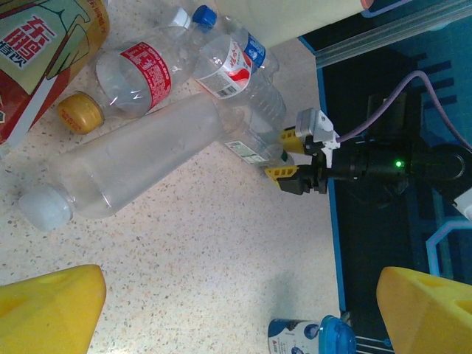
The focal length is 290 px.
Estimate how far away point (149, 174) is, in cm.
24.6
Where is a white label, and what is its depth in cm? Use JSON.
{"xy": [238, 147], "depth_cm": 41.0}
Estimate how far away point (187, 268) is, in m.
0.338
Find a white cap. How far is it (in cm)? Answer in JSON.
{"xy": [46, 209], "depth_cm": 19.8}
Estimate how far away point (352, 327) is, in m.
0.753
